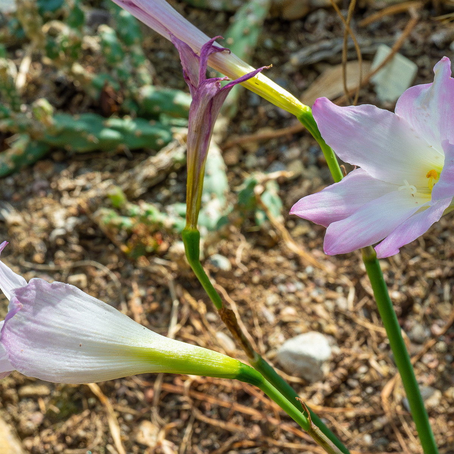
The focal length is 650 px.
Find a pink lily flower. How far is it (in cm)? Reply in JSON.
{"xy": [202, 114], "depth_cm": 26.0}
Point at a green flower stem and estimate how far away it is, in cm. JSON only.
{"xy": [197, 265], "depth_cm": 26.5}
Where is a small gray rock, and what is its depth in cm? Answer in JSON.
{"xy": [306, 356], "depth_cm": 49.5}
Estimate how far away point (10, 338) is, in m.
0.23
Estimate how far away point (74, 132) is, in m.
0.68
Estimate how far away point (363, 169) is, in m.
0.26
